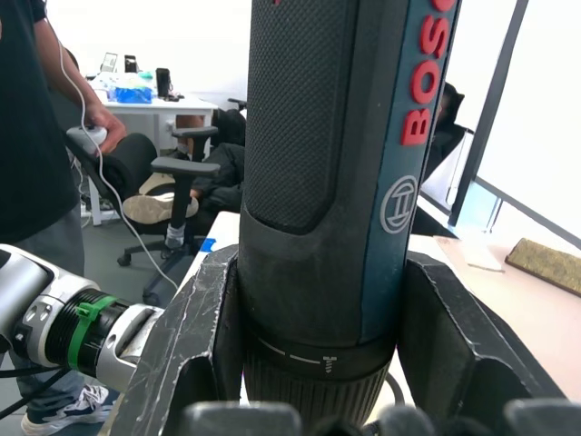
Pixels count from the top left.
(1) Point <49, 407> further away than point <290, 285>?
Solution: Yes
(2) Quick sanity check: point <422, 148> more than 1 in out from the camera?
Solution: Yes
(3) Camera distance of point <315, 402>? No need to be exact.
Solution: 3 in
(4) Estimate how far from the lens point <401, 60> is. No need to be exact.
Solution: 2 in
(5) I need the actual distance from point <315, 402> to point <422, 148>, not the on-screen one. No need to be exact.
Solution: 2 in
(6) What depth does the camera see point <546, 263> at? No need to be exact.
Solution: 22 in
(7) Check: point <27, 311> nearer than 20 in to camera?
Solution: Yes
